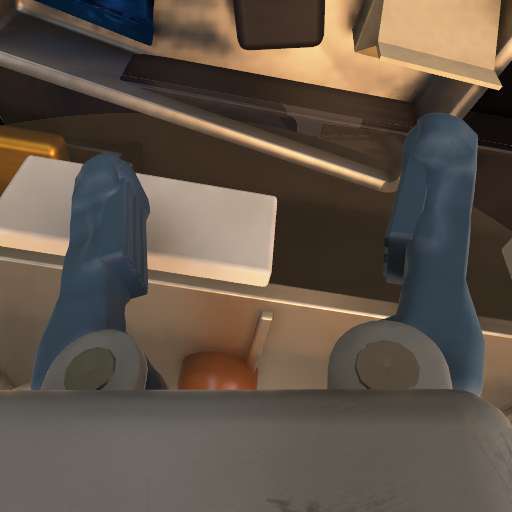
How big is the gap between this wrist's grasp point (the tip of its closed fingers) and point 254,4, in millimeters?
142

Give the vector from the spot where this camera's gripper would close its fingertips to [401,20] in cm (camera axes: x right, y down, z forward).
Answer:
(6.5, -8.4, 7.7)

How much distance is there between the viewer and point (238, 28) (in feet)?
0.75

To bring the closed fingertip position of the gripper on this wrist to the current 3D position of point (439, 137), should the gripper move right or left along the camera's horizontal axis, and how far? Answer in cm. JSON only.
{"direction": "right", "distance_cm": 3.9}

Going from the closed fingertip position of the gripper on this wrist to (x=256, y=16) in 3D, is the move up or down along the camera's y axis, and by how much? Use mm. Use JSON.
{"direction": "up", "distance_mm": 100}

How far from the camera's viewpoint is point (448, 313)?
0.232ft

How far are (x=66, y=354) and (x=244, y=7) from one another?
0.20 meters

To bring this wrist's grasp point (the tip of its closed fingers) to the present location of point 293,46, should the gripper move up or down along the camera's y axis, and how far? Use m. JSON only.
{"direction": "up", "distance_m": 0.090}

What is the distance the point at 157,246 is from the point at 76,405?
3.82 inches

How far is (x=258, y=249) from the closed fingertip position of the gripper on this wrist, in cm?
4.0

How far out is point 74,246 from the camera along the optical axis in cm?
10.2

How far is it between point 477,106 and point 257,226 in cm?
21.2

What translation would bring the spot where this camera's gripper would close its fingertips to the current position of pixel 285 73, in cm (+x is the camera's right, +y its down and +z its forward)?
(1.6, -9.2, 15.3)

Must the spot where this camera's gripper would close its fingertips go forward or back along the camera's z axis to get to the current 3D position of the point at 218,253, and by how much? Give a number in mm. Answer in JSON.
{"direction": "forward", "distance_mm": 29}

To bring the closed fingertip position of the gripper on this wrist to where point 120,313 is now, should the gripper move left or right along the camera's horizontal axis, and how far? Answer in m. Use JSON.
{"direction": "left", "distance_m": 0.033}

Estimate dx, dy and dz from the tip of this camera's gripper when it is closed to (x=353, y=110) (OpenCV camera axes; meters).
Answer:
(0.058, -0.065, 0.145)

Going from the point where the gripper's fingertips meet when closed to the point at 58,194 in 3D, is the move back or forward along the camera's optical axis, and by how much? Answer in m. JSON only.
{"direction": "forward", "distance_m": 0.035}

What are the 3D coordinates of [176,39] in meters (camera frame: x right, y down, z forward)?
(-0.049, -0.134, 0.263)

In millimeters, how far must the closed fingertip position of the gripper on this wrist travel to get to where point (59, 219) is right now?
78

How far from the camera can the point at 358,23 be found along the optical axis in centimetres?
23.6
